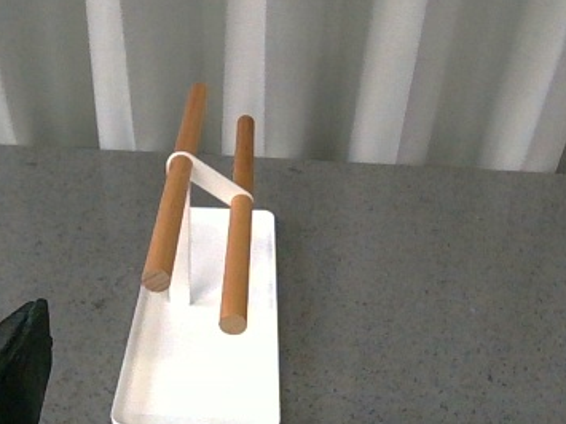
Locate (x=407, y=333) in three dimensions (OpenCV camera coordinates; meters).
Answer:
(0.095, 0.094, 0.499)

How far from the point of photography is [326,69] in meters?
0.68

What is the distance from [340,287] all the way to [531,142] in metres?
0.32

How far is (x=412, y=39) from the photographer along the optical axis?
0.64 m

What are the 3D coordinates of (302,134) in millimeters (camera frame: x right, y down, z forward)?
(21, -87, 718)

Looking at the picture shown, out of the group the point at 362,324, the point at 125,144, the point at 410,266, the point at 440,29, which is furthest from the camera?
the point at 125,144

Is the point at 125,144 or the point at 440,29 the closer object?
the point at 440,29

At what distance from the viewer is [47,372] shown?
0.10 meters

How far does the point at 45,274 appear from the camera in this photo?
0.52 metres

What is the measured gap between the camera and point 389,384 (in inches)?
17.89

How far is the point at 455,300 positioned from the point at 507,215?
6.38 inches

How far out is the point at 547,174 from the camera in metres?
0.74

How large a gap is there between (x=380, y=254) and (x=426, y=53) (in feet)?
0.72

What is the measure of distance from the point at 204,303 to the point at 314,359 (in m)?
0.10

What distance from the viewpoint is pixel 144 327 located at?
479 mm

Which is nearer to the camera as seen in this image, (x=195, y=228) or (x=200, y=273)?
(x=200, y=273)

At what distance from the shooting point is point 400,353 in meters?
0.48

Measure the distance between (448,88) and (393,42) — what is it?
0.09m

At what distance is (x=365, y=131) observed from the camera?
2.329 feet

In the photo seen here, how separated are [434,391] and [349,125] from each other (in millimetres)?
352

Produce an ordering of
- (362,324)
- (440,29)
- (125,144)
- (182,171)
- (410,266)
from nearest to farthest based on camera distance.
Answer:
(182,171) < (362,324) < (410,266) < (440,29) < (125,144)

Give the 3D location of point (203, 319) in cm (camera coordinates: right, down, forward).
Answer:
(-6.2, 8.3, 49.3)

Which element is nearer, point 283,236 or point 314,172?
point 283,236
